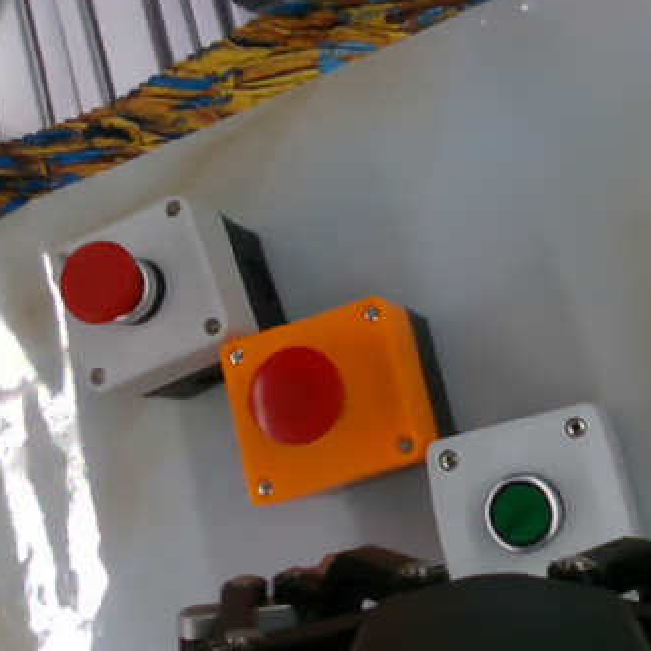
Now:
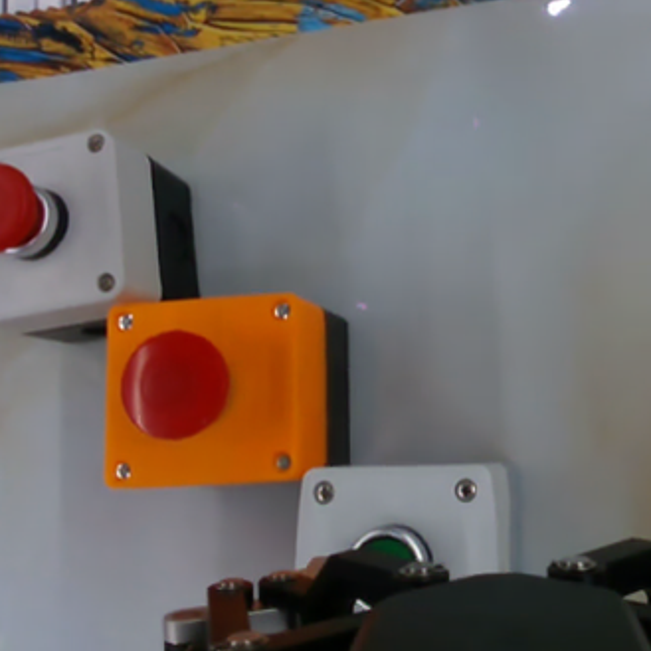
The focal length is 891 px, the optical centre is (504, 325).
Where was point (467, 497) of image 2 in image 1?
[578, 433]
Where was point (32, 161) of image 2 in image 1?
[121, 237]
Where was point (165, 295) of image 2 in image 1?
[262, 328]
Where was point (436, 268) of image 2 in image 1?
[494, 251]
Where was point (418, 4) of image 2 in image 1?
[421, 23]
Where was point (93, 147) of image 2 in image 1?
[172, 212]
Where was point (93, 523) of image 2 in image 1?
[241, 554]
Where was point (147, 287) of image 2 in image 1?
[246, 325]
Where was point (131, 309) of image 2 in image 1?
[240, 344]
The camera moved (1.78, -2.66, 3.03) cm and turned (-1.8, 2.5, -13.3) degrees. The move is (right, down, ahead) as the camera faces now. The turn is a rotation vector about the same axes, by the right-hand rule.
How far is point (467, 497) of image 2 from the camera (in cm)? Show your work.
In image 1: (578, 433)
Lens distortion: small
Without the rotation = (578, 433) rotated by (1.8, -2.5, 13.3) degrees = (516, 414)
Disparity in y = 414 − 497 = -83 px
Pixels from centre = 414 − 325 = 89 px
Depth = (focal length × move down − pixels from centre × move ahead) ÷ disparity = (891 × (-2.66) − 89 × 3.03) ÷ (-83) = (-2370.06 − 269.67) ÷ (-83) = -2639.73 ÷ (-83) = 31.8 cm
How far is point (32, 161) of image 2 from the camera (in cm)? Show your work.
In image 1: (121, 237)
Lens distortion: small
Without the rotation = (121, 237) rotated by (1.8, -2.5, 13.3) degrees = (107, 114)
Disparity in x = 107 − 32 = 75 px
Pixels from centre = 107 − 504 = -397 px
Depth = (focal length × move right − pixels from centre × move ahead) ÷ disparity = (891 × 1.78 − (-397) × 3.03) ÷ 75 = (1585.98 − (-1202.91)) ÷ 75 = 2788.89 ÷ 75 = 37.2 cm
